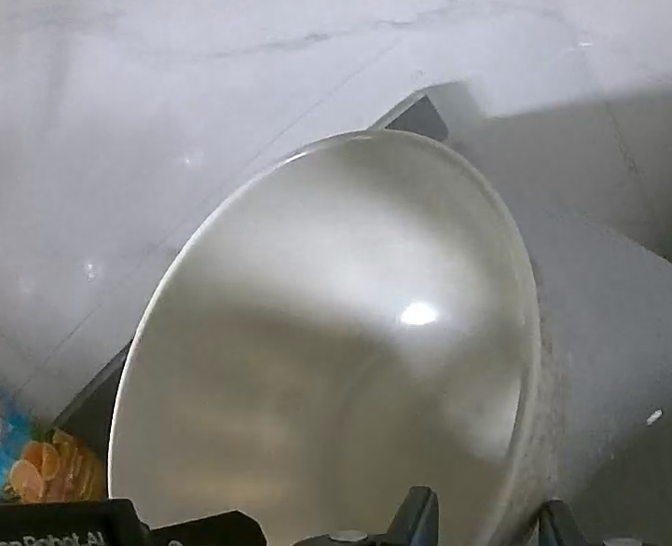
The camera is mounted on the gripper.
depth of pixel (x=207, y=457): 7.6 inches
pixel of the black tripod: Can't see any black tripod
